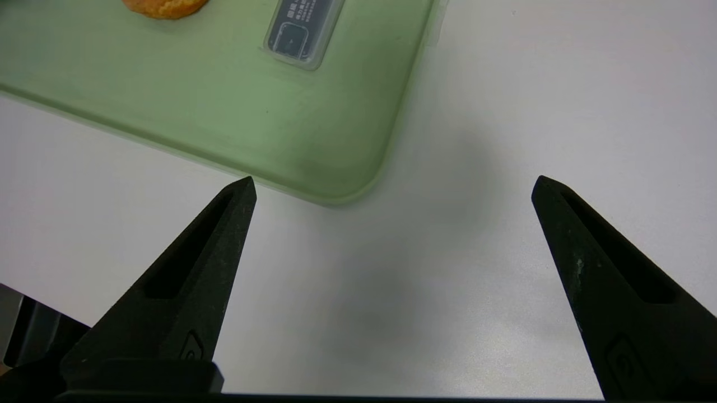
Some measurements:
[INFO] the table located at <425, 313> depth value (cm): 21.4
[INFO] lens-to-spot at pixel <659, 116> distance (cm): 19.1
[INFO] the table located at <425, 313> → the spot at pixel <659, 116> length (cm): 16.5
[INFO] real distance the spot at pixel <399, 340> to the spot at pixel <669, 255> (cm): 15.2
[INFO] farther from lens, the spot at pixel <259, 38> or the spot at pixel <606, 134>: spot at pixel <259, 38>
